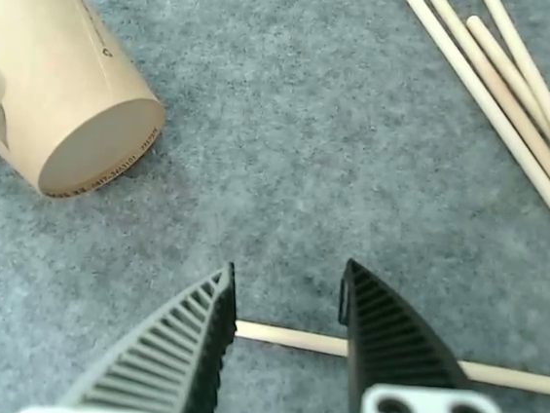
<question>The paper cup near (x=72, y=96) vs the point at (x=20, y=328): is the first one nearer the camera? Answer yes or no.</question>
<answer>yes</answer>
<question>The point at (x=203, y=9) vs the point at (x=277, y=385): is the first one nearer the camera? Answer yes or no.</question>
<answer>no</answer>
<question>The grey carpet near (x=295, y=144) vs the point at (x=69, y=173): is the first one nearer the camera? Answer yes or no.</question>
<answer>no</answer>
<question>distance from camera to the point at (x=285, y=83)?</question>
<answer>19.2 cm</answer>
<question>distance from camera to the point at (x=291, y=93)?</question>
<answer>19.1 cm</answer>
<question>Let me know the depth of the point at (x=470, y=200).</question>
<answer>17.6 cm</answer>
